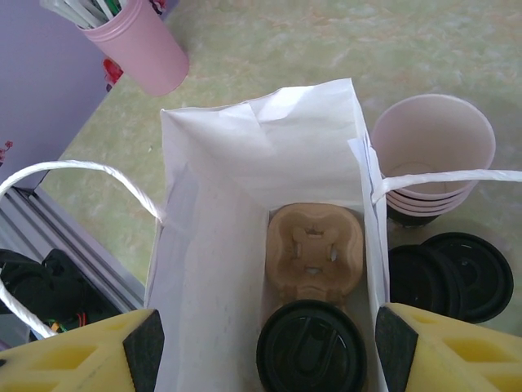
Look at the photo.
the white bag located at column 241, row 161 depth from viewpoint (centimeters) = 24.6
the brown pulp cup carrier distance from viewpoint (centimeters) = 39.6
L/R of the brown pulp cup carrier w.r.t. gripper = right
the white bag located at column 241, row 161 side relative to gripper (left/right) = left
